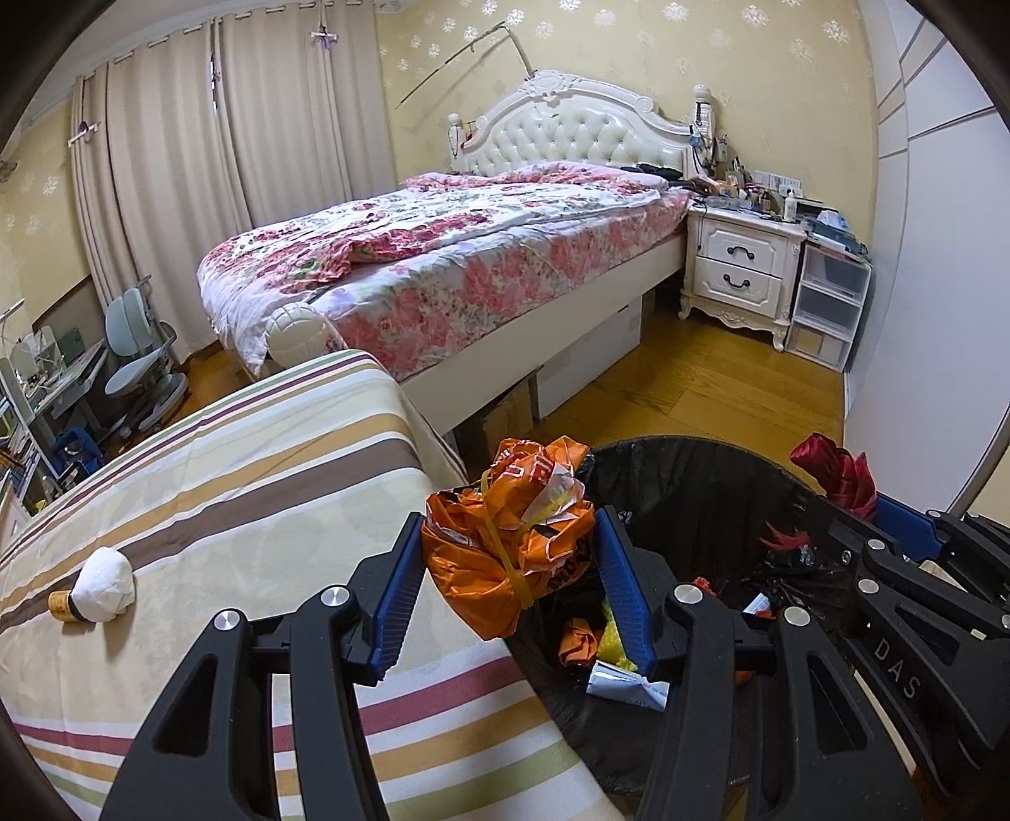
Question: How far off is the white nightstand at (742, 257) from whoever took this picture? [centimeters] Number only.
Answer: 129.2

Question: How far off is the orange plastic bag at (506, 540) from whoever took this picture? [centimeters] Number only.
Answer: 10.1

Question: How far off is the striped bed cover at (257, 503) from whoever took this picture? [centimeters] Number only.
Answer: 19.8

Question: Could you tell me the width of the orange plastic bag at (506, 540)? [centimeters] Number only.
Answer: 5.0

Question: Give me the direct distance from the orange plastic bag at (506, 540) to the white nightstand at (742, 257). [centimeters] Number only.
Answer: 169.6

